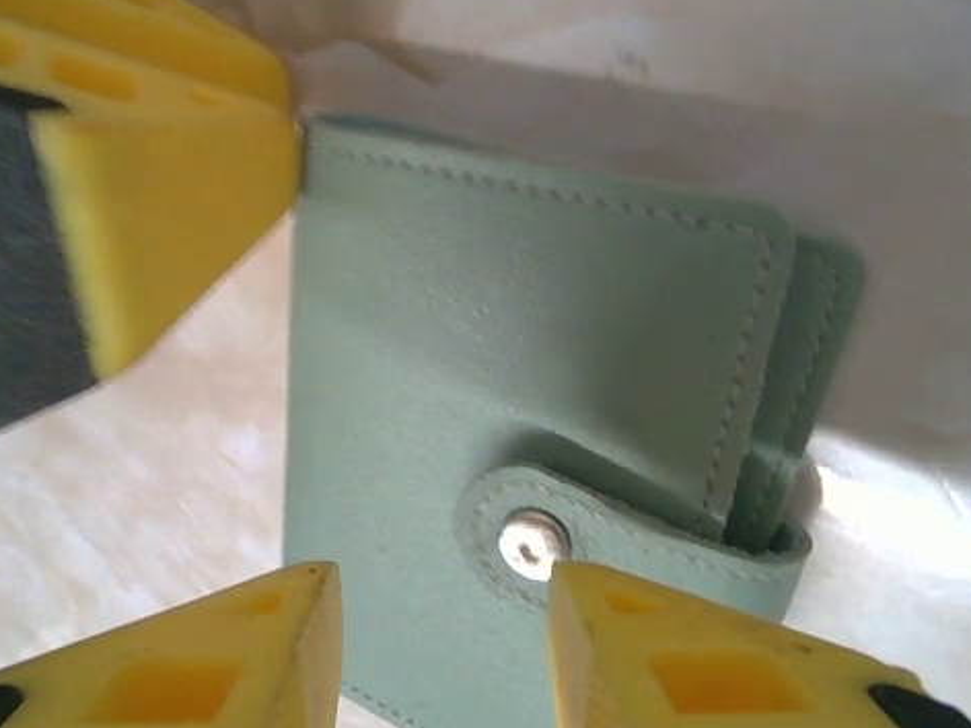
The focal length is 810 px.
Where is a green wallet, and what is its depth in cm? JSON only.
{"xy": [552, 362], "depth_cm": 10.8}
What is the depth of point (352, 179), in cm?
11.6
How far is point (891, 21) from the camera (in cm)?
9.1
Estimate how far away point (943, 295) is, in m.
0.097
